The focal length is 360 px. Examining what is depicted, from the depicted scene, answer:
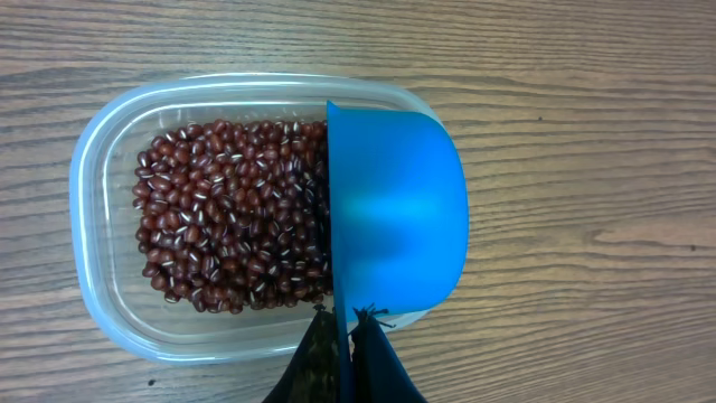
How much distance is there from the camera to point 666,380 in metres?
0.314

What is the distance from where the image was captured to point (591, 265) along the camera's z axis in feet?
0.941

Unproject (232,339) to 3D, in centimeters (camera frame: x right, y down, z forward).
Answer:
(-7.4, 8.5, 21.8)

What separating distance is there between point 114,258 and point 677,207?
408mm

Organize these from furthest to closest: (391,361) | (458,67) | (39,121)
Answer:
(458,67) > (39,121) > (391,361)

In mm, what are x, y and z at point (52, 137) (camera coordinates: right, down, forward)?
(-161, -33, 190)

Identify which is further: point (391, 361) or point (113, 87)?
point (113, 87)

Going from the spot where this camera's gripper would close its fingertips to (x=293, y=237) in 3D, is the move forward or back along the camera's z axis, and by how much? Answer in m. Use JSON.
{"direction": "forward", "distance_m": 0.082}

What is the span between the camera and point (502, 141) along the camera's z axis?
0.857 feet

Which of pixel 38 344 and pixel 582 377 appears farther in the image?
pixel 582 377

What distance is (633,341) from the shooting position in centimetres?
30.2

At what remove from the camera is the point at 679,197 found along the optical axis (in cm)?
30.9

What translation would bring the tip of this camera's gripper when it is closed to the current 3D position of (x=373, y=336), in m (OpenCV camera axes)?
(0.004, -0.006, -0.018)

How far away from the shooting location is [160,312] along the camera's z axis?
0.206 m

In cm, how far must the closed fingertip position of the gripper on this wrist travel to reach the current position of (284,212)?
9.3

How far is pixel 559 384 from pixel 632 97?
237 millimetres

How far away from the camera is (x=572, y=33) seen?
0.900 feet

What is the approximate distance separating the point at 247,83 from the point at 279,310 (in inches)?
5.47

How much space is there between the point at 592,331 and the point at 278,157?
0.936 ft

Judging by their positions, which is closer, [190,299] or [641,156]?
[190,299]

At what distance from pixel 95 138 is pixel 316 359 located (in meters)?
0.122

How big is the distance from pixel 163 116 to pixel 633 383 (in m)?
0.399

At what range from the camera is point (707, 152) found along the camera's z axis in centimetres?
31.5

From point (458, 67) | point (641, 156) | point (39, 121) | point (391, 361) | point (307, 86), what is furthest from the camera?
point (641, 156)

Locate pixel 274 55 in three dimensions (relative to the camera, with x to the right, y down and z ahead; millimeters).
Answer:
(-48, -87, 218)

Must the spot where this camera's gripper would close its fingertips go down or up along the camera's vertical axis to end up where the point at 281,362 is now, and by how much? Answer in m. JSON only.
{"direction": "down", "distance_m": 0.067}

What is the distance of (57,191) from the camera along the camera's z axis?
19.2 centimetres
